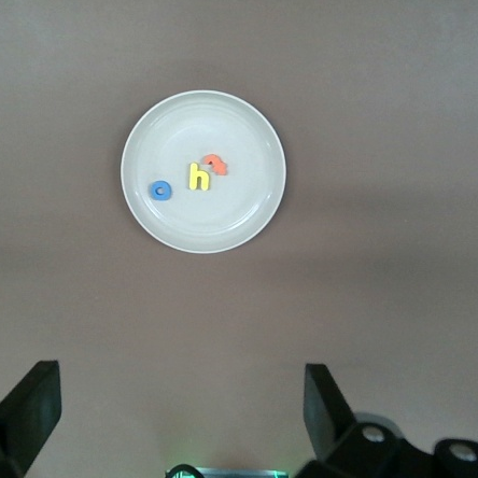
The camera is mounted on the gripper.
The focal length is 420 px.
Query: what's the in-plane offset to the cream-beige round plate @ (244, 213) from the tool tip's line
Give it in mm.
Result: Aiming the tool tip at the cream-beige round plate @ (244, 213) without moving forward requires 54 millimeters to the right and 26 millimeters up.
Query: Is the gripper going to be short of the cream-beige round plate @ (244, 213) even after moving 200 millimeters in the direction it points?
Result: yep
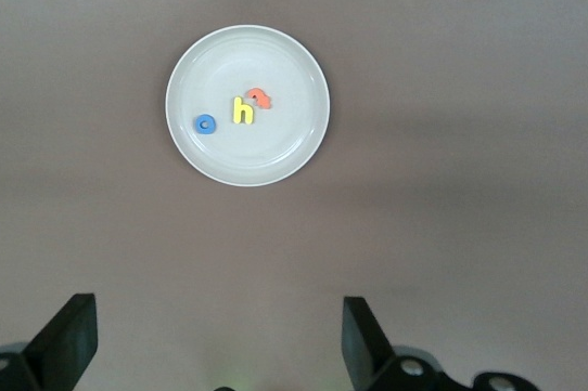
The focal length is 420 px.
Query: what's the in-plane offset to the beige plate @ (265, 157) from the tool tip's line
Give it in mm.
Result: Aiming the tool tip at the beige plate @ (265, 157) without moving forward requires 33 millimeters to the right and 10 millimeters up.
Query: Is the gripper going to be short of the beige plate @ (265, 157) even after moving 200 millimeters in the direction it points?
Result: yep
